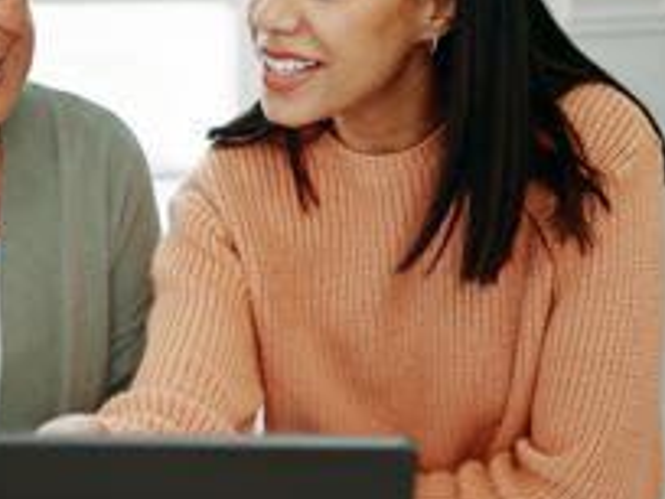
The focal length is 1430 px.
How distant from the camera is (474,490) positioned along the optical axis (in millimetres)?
1210

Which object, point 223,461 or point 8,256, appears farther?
point 8,256

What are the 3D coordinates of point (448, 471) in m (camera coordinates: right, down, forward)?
(0.10, 0.20, 1.34)

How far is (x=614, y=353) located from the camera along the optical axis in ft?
4.00

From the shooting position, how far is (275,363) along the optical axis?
1.38 m

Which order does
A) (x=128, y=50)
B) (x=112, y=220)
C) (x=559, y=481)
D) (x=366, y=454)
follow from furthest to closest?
(x=128, y=50) → (x=112, y=220) → (x=559, y=481) → (x=366, y=454)

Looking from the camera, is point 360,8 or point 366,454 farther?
point 360,8

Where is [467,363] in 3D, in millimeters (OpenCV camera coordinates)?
(121, 103, 1327)

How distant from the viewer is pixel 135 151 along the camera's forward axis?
4.80 ft

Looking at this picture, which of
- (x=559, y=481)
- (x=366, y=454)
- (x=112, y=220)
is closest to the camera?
(x=366, y=454)

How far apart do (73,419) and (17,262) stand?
0.21 m

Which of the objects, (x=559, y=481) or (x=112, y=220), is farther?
(x=112, y=220)

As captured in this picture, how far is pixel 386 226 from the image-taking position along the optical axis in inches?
52.9

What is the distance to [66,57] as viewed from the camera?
2157 mm

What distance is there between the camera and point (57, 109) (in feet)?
4.72

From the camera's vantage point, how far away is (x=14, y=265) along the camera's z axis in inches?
53.1

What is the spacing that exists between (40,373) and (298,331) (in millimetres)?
252

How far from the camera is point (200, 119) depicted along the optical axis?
7.48 feet

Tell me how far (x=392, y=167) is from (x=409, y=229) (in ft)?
0.20

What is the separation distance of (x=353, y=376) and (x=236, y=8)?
1.00 m

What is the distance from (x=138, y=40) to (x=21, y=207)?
0.89 meters

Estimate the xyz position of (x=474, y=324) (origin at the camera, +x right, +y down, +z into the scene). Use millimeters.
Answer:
(126, 67, 1318)

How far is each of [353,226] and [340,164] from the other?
61 millimetres
